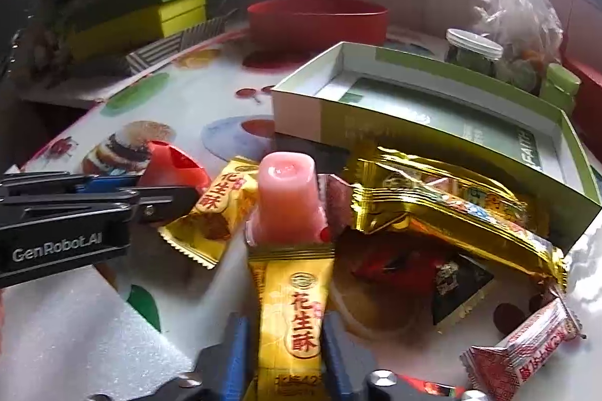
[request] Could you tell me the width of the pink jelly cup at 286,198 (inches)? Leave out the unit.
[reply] 1.1
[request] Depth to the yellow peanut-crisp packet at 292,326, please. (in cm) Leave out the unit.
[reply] 11.1
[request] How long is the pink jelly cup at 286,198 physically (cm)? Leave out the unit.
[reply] 4.4
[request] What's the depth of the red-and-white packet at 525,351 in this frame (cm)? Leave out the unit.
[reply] 9.0
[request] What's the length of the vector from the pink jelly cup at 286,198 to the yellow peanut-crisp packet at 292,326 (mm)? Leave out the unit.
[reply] 53
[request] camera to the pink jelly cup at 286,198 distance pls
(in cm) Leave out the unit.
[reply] 12.9
